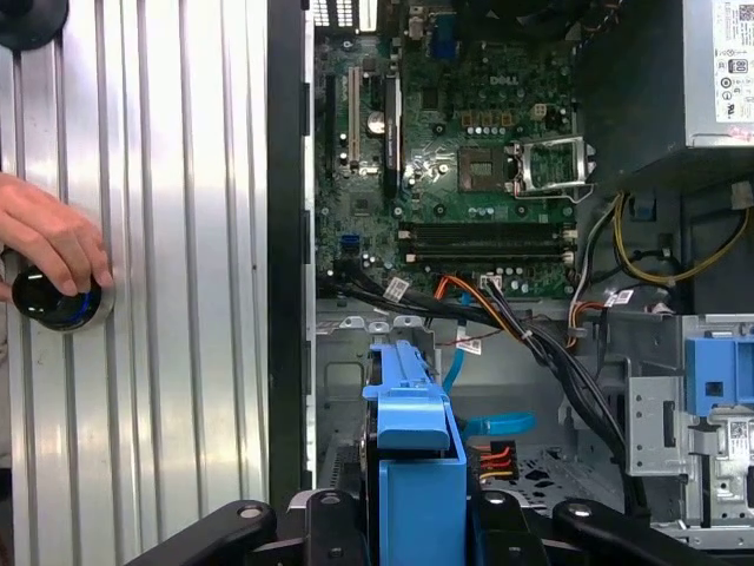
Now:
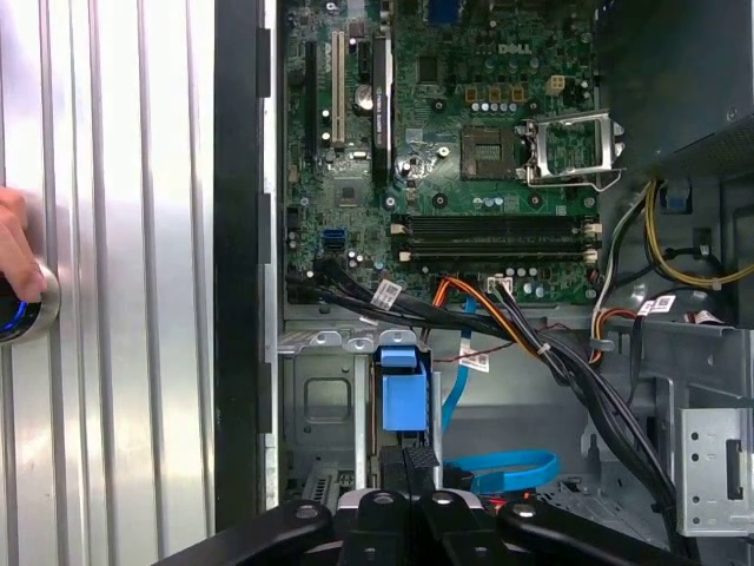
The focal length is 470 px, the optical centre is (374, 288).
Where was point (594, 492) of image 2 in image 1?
[572, 459]
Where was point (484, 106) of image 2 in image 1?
[478, 130]
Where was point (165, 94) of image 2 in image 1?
[204, 118]
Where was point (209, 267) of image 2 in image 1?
[242, 266]
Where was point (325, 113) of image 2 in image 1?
[343, 136]
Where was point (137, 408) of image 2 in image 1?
[180, 388]
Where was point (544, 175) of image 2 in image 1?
[529, 188]
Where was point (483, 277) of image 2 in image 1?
[477, 275]
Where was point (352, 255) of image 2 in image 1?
[366, 256]
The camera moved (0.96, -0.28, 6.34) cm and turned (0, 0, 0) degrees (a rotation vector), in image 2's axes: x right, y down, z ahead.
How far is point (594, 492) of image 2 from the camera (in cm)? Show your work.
In image 1: (572, 459)
Lens distortion: small
Corrected for the turn = (572, 459) rotated by (0, 0, 0) degrees = (572, 459)
Disparity in y = 459 - 492 = -33 px
Pixels from centre = 459 - 288 = 171 px
Depth = (focal length * move down - pixels from centre * move ahead) / disparity = (470 * (-0.28) - 171 * 6.34) / (-33) = (-131.6 - 1084.14) / (-33) = -1215.74 / (-33) = 36.8 cm
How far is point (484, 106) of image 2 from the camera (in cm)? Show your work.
In image 1: (478, 130)
Lens distortion: small
Corrected for the turn = (478, 130) rotated by (0, 0, 0) degrees = (478, 130)
Disparity in y = 130 - 106 = 24 px
Pixels from centre = 130 - 288 = -158 px
Depth = (focal length * move down - pixels from centre * move ahead) / disparity = (470 * (-0.28) - (-158) * 6.34) / 24 = (-131.6 - (-1001.72)) / 24 = 870.12 / 24 = 36.3 cm
